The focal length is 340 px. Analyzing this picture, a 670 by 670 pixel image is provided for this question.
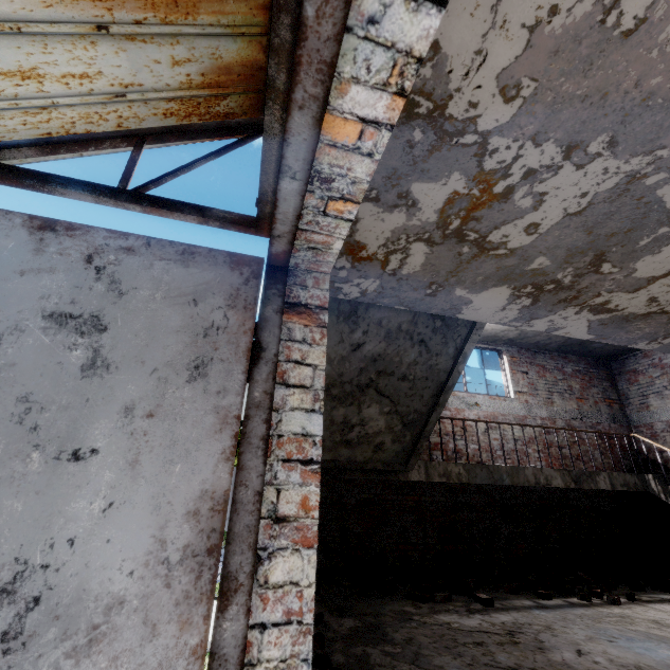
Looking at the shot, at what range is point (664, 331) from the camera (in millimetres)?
4208

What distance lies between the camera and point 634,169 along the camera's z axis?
85.8 inches

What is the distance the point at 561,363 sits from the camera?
9600 mm

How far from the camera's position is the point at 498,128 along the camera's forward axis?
1965mm

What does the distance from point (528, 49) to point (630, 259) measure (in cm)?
228

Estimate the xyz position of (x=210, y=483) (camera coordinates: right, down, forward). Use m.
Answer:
(-0.40, 0.47, 1.08)

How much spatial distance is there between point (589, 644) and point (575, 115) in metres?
4.62

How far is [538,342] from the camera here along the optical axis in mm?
9116

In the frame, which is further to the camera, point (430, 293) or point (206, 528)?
point (430, 293)

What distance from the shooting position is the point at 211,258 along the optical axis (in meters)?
1.40

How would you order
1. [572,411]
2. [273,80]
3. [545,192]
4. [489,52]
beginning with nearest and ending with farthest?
[273,80] < [489,52] < [545,192] < [572,411]

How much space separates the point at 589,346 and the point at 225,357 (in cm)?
1087

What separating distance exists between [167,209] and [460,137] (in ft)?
5.62

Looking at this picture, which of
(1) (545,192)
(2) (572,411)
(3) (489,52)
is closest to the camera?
(3) (489,52)

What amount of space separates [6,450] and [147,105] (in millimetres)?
1731

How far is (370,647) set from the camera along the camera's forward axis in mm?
3076

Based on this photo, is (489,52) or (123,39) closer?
(123,39)

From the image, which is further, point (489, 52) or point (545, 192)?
point (545, 192)

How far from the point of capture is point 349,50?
0.80 metres

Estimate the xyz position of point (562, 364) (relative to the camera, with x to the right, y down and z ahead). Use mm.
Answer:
(6452, 841, 9592)

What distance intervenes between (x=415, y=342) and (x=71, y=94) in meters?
3.70

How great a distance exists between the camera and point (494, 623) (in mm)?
3754

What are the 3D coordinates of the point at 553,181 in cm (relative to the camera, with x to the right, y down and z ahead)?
(147, -103, 228)
